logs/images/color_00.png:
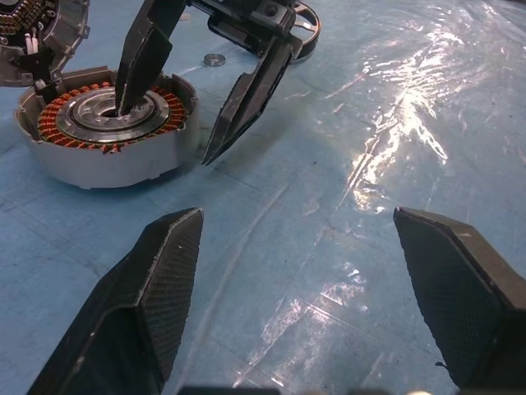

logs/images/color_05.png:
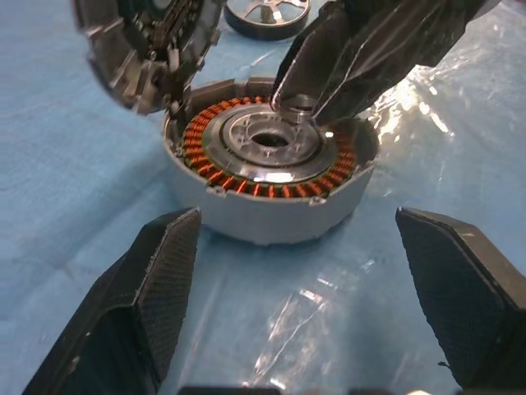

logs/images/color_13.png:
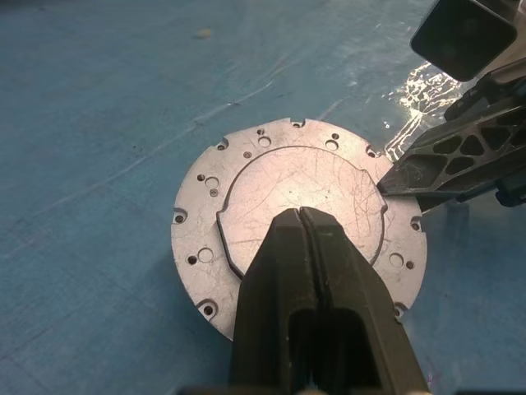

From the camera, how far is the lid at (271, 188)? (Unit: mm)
120 millimeters
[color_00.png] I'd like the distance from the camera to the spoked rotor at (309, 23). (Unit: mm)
327 millimeters
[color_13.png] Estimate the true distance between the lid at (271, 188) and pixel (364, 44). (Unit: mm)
280 millimeters
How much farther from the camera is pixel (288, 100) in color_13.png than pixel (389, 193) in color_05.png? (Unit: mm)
84 millimeters
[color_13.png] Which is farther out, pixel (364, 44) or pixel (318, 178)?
pixel (364, 44)
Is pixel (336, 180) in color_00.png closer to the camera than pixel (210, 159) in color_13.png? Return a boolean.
false
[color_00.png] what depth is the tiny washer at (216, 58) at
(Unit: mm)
302 millimeters
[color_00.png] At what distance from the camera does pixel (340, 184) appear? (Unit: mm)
200 millimeters
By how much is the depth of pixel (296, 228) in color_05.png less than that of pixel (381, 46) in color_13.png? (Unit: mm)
214 millimeters
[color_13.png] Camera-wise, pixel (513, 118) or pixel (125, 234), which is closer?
pixel (513, 118)
